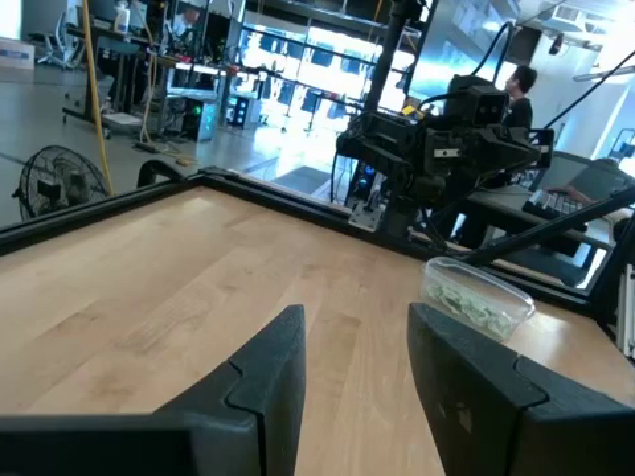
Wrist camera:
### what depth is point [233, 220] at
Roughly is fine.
27 in

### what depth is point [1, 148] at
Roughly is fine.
112 in

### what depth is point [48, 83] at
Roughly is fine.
190 in

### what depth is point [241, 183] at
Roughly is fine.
33 in

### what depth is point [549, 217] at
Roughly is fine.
43 in

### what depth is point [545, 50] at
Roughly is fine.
161 in

